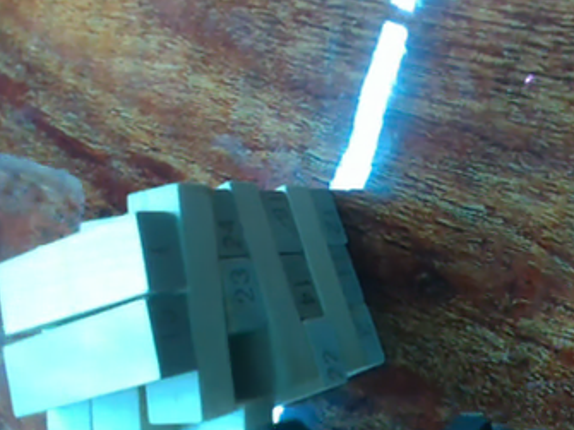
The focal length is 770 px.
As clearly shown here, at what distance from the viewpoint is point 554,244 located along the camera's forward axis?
0.853 feet

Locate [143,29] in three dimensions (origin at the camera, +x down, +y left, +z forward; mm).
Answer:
(-93, 71, 402)

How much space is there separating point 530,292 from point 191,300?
0.117m

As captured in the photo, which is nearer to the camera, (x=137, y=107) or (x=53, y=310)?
(x=53, y=310)

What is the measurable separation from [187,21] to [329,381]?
7.72 inches

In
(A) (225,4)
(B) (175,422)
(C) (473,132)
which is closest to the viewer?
(B) (175,422)

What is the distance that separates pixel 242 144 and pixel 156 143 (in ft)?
0.189

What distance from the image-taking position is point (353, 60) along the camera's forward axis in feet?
1.041

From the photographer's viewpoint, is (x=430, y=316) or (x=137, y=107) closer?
(x=430, y=316)

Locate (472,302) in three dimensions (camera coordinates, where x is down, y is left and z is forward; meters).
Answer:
(0.032, -0.068, 0.281)

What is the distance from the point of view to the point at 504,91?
0.273m

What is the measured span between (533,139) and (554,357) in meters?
0.077

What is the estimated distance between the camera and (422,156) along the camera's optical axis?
296 mm

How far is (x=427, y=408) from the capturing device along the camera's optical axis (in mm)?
293

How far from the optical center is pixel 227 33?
364 millimetres

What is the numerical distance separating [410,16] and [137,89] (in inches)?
6.38

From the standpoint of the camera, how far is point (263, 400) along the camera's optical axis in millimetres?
264

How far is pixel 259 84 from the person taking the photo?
1.151 feet

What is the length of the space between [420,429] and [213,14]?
0.210m

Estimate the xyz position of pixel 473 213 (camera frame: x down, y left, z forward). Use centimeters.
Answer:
(-0.1, -6.9, 28.1)

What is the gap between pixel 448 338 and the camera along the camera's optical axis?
0.944ft

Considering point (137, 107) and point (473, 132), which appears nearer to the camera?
point (473, 132)

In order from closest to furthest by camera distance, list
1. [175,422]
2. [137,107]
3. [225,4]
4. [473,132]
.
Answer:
[175,422]
[473,132]
[225,4]
[137,107]
